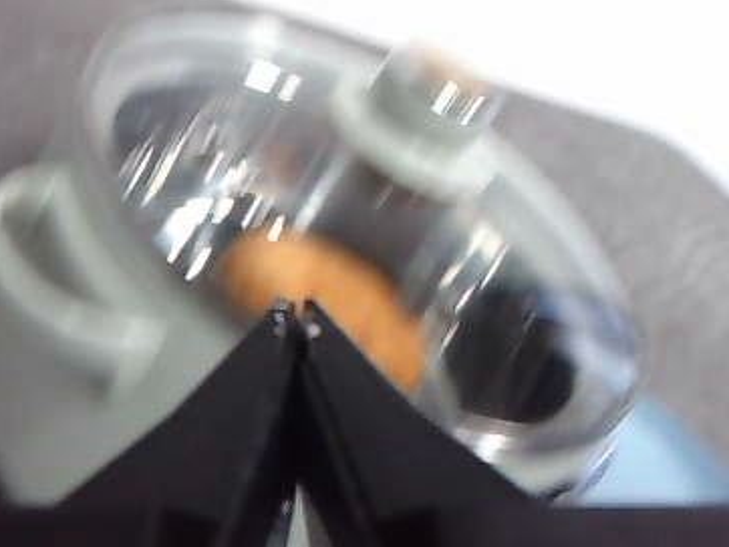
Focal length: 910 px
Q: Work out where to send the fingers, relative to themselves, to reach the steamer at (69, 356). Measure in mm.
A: left: 70, down: 89 and forward: 128
